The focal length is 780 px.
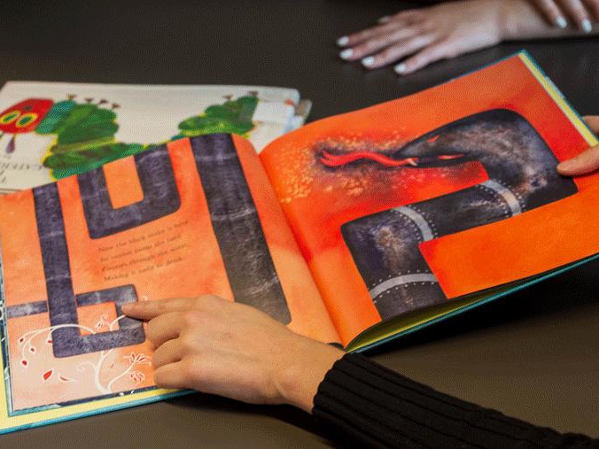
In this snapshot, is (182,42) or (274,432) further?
(182,42)

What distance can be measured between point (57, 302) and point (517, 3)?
0.79 metres

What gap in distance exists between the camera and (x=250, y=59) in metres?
1.12

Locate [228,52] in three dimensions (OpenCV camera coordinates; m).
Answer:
(-0.10, -0.25, 1.14)

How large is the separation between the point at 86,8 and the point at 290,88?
1.41ft

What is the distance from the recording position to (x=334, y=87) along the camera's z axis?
1.05 m

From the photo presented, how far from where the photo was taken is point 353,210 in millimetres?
726

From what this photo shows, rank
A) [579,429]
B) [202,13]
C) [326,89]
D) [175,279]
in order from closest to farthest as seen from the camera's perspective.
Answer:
[579,429], [175,279], [326,89], [202,13]

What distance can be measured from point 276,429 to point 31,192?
1.19ft

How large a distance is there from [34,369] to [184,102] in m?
0.43

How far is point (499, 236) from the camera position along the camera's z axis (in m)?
0.68

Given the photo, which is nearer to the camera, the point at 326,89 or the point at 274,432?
the point at 274,432

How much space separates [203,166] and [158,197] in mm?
56

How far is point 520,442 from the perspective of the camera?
0.54 meters

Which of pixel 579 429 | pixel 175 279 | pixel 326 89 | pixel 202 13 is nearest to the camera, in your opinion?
pixel 579 429

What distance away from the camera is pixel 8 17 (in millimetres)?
1245

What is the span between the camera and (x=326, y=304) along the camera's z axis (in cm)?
68

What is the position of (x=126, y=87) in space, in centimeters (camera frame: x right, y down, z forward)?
(-23, -18, 101)

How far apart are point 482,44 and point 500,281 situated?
573 millimetres

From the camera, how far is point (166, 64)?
43.8 inches

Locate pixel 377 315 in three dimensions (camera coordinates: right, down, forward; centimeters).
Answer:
(6, 8, 64)

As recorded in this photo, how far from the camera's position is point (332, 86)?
41.5 inches
